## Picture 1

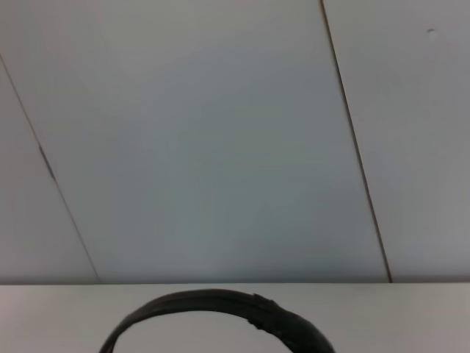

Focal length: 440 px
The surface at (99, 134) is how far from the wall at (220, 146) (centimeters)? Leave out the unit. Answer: 16.1
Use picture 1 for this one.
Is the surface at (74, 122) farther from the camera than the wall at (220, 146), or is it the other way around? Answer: surface at (74, 122)
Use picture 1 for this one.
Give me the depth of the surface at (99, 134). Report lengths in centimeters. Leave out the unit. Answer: 52.4
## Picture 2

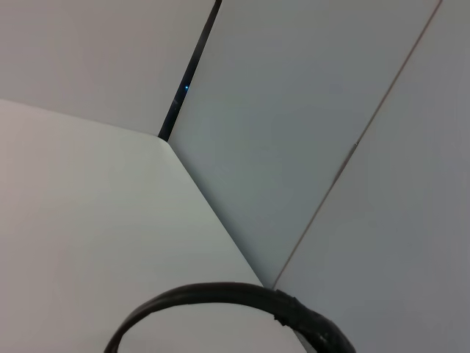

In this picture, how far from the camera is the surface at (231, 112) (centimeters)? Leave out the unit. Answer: 66.6
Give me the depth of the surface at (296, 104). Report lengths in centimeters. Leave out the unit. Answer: 54.8
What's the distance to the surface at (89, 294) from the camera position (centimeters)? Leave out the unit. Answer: 40.0
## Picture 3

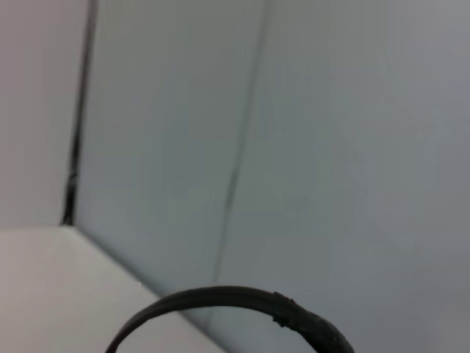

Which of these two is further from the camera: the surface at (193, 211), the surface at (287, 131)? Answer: surface at (193, 211)
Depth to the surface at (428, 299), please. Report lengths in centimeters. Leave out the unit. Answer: 35.7
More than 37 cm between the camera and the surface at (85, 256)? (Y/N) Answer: Y.
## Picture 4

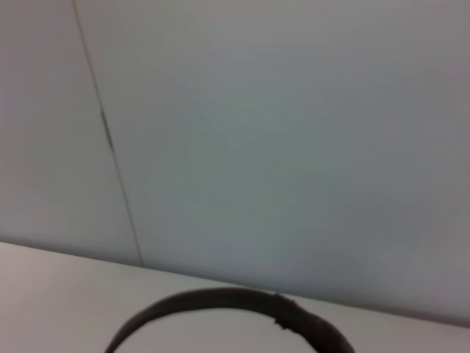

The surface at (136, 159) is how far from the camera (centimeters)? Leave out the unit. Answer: 52.9
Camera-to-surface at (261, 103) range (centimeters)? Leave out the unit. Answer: 41.4
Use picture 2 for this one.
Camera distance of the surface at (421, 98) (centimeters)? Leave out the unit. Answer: 40.9
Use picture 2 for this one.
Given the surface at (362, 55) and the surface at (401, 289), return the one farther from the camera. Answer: surface at (362, 55)
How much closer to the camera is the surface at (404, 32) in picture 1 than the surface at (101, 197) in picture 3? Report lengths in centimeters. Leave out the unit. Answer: 40.6
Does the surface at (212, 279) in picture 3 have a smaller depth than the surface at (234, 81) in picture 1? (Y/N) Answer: N.
